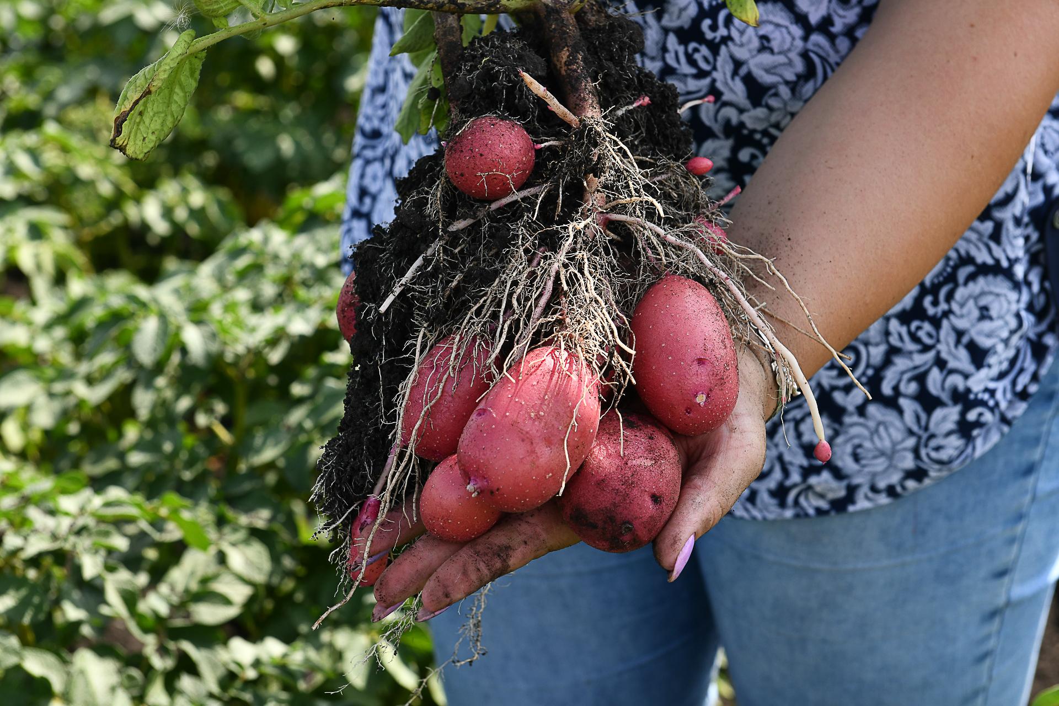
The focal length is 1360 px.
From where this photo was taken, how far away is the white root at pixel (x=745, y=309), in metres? About 0.567 m.
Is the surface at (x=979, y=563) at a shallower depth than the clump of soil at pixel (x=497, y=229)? Nope.
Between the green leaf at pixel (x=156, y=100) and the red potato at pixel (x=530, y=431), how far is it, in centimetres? About 21.2 cm.
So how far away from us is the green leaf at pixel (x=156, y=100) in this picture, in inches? About 22.6 in.
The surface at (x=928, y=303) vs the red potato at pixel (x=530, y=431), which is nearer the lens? The red potato at pixel (x=530, y=431).
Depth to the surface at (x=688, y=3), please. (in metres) About 0.642 m.
